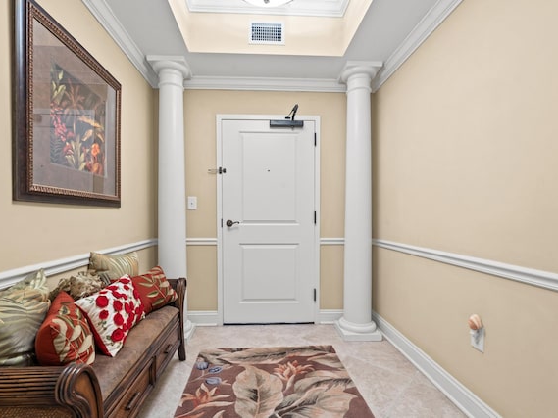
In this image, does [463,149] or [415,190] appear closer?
[463,149]

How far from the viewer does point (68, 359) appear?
1012mm

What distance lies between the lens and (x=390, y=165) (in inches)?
100

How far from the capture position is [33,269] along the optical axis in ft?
4.08

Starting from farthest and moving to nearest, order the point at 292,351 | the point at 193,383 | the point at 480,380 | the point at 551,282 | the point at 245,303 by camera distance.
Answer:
the point at 245,303 > the point at 292,351 > the point at 193,383 > the point at 480,380 > the point at 551,282

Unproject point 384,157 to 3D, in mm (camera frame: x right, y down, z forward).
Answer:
(957, -471, 2654)

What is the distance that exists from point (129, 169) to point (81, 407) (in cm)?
176

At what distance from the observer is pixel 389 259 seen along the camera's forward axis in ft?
8.41

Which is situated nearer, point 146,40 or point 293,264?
point 146,40

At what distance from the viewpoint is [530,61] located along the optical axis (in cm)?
130

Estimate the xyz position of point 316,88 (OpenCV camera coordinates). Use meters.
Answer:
(0.37, -1.20, 2.89)

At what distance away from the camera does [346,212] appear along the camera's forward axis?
2739 mm

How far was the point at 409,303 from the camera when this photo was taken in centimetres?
225

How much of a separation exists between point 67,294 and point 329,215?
2.23 meters

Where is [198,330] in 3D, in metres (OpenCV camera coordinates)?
(-0.76, 1.15, 2.72)

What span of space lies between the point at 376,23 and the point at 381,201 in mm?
1424

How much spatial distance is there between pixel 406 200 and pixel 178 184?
6.26 feet

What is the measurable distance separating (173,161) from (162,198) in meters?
0.34

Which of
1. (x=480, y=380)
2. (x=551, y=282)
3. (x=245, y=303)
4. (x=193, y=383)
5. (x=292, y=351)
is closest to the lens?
(x=551, y=282)

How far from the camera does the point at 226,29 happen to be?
7.93 feet

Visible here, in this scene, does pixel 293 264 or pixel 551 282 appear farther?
pixel 293 264

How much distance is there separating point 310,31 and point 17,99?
2180 mm

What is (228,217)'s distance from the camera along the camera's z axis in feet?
9.29
